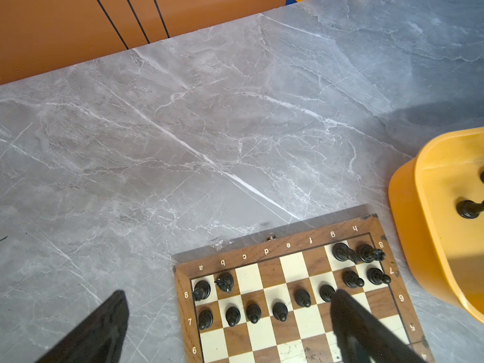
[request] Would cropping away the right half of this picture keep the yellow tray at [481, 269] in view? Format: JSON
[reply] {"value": "no"}
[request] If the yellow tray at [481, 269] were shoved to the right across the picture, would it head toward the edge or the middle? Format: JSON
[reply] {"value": "the edge"}
